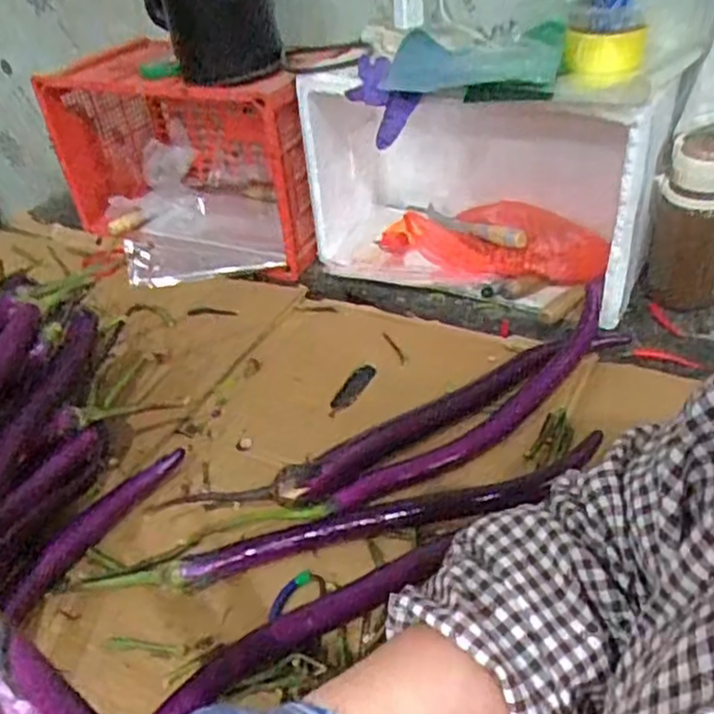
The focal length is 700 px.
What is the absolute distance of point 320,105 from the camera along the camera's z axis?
91.9 centimetres

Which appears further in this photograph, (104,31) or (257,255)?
(104,31)

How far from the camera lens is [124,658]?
0.581 meters

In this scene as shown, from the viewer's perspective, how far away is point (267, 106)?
2.930ft

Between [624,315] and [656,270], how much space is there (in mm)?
71

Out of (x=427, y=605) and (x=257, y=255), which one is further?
(x=257, y=255)

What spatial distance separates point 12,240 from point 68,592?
0.742 m

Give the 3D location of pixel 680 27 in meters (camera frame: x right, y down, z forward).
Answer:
(0.374, -0.382, 0.811)

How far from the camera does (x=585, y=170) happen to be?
968 millimetres

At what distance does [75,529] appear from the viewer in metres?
0.661

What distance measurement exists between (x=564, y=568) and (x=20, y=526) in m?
0.483

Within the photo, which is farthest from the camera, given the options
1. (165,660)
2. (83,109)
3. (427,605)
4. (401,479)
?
(83,109)

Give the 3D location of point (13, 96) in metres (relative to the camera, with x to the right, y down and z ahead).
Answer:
(-0.687, -0.521, 1.400)

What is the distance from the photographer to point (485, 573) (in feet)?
1.166

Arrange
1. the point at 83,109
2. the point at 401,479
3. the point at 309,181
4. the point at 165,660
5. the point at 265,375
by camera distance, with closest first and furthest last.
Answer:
the point at 165,660 → the point at 401,479 → the point at 265,375 → the point at 309,181 → the point at 83,109

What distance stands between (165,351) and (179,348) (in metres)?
0.019

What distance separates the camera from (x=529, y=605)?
13.34 inches

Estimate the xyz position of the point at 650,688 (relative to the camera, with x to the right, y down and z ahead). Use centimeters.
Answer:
(10.4, 11.7, 24.7)

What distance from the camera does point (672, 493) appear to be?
299mm

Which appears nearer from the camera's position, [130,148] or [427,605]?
[427,605]

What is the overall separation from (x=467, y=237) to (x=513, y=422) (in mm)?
307

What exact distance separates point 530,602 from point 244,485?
1.418 ft

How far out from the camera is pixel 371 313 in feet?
3.107
